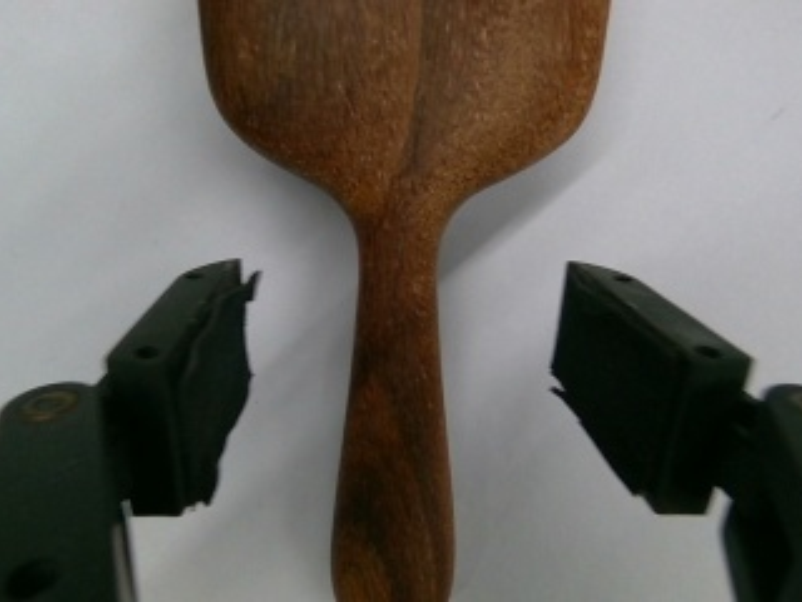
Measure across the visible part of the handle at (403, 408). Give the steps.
Real span ≈ 2.1 cm
Edges: (349, 408), (442, 408)
Span in the image = 442 - 349 = 93 px
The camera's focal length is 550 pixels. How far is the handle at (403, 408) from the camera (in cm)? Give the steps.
Distance from the camera = focal length × real span / span in the image = 550 × 2.1 / 93 = 12.4 cm
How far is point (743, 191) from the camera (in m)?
0.143
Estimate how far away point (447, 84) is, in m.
0.104
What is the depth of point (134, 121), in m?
0.143
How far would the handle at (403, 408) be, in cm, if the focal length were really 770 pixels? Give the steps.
Distance from the camera = focal length × real span / span in the image = 770 × 2.1 / 93 = 17.4 cm
